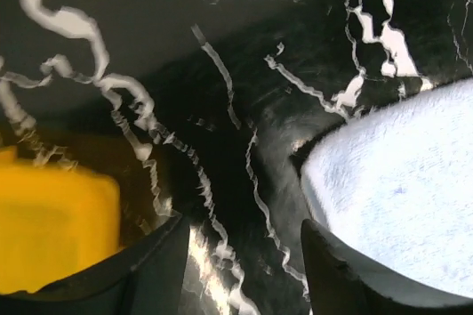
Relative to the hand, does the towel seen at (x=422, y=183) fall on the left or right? right
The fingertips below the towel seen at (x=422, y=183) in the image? yep
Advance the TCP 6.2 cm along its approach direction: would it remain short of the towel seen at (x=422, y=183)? nope
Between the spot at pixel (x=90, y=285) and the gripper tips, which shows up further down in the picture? the spot at pixel (x=90, y=285)
